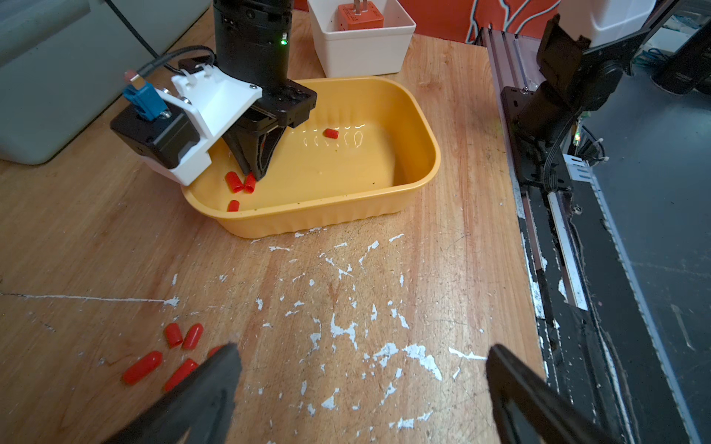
> Measure the gap from the fingertips to the yellow tray @ 354,176. A rough figure will do.
About 9 in straight-line.
> How far are the tips of the gripper jaws from the storage box @ 359,51? A rough figure will do.
I'd put it at 16 in.
